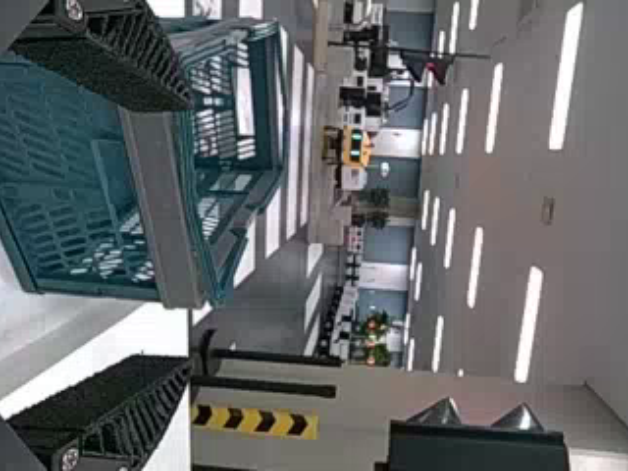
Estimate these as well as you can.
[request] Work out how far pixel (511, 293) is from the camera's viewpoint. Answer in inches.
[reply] Roughly 184.4in from the viewpoint.
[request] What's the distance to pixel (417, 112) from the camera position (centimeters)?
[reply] Approximately 1019.7cm.
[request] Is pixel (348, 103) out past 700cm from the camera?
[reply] yep
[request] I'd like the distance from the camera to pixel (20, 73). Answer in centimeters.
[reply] The depth is 28.8cm.
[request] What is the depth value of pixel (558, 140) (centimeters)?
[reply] 371.0cm from the camera.
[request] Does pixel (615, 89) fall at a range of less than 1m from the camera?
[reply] nope
